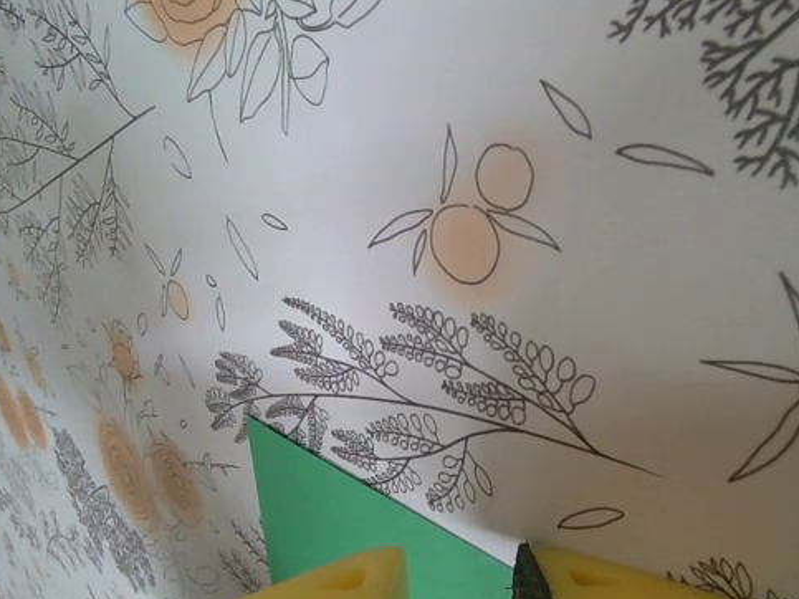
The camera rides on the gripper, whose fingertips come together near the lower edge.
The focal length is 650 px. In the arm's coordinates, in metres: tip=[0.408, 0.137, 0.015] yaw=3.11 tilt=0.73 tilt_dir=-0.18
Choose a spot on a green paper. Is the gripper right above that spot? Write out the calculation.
Green paper: at (323, 517)
Where the gripper would land: (495, 553)
Gap right in the picture ≈ -0.044 m
Gap up in the picture ≈ -0.014 m, after correcting for the viewing angle (in raw pixels, the point is above the landing spot)
Picture right, in the arm's axes = (cos(yaw), sin(yaw)) = (cos(3.11), sin(3.11)) = (-1.000, 0.032)
Picture up, in the arm's axes = (-sin(yaw), cos(yaw)) = (-0.032, -1.000)
Move = gap right × picture right + gap up × picture up = -0.044 × (-1.000, 0.032) + (-0.014) × (-0.032, -1.000) = (0.044, 0.013) m
Target = tip + move = (0.408, 0.137) + (0.044, 0.013) = (0.452, 0.150) m
Length of the move = √(0.044² + 0.013²) = 0.046 m
Lined up (within 0.02 m)? 0.046 ≥ 0.02, so no
